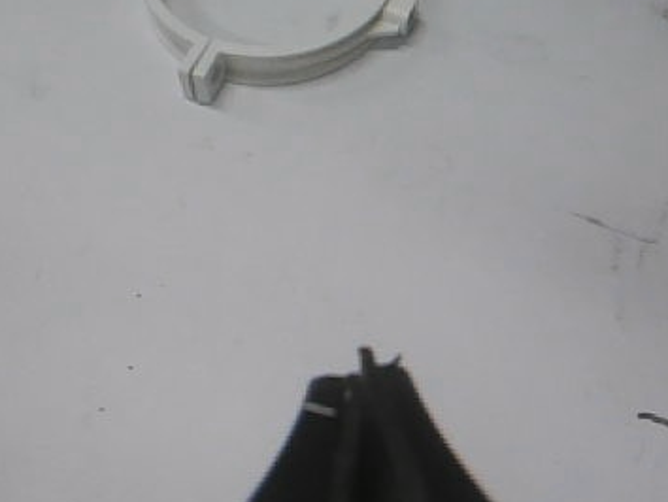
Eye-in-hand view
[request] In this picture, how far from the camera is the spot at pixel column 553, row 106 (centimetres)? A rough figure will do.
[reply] Somewhere near 41 cm.
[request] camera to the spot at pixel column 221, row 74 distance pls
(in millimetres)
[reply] Approximately 408 mm.
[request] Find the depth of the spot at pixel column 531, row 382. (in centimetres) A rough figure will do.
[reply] Around 35 cm.
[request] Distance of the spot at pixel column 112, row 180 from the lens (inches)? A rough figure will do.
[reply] About 15 in from the camera.
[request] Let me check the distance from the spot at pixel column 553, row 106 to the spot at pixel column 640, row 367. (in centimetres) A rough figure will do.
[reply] That's roughly 12 cm.
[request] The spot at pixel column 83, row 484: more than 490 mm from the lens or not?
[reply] No.
